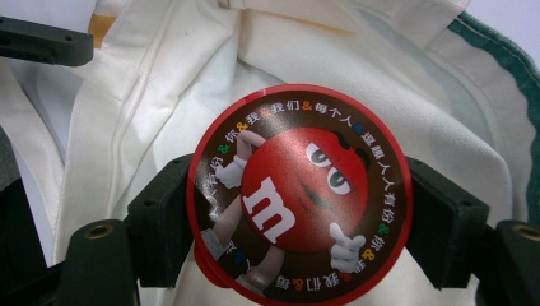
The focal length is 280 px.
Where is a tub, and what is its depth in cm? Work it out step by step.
Pixel: (299, 191)
Endpoints: (187, 194), (410, 194)
Apparent span = 410 - 187 = 223 px
Physical span ≈ 6.5 cm
Distance from the camera = focal length × physical span / apparent span = 280 × 6.5 / 223 = 8.2 cm
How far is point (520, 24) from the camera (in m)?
0.26
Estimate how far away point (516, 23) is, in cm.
26.2
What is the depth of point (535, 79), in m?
0.12
